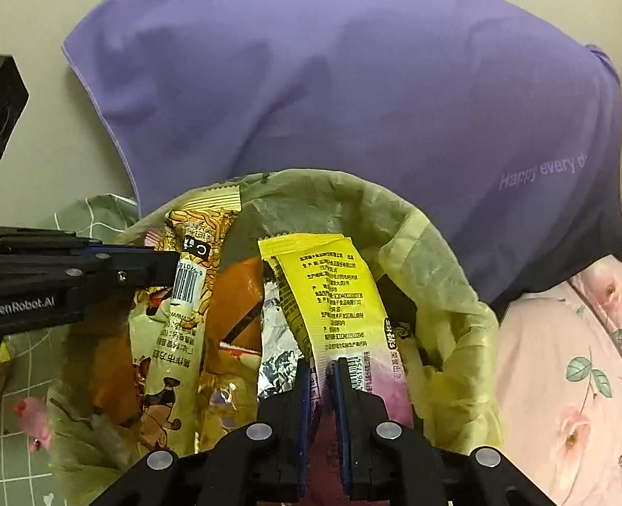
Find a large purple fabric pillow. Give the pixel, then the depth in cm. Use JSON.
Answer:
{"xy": [360, 96], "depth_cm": 24.3}

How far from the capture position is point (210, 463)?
0.061m

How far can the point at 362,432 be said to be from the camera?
0.077 meters

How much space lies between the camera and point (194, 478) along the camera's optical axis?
61 mm

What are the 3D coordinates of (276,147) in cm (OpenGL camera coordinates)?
(-2.7, 8.3, -24.3)

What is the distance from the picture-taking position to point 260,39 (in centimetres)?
20.6

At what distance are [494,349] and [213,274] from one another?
13.5cm

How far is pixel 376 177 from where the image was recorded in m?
0.291

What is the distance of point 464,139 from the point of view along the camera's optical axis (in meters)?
0.312

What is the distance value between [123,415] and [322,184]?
0.540 feet

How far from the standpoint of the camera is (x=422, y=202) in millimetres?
333

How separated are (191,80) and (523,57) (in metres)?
0.403

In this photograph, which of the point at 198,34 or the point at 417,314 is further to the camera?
the point at 198,34

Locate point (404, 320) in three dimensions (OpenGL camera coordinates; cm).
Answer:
(4.4, -3.2, -14.6)

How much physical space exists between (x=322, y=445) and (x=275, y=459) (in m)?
0.038

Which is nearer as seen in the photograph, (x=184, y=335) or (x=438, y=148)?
(x=184, y=335)

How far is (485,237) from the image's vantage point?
40.0 centimetres

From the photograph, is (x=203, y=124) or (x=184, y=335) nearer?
(x=184, y=335)
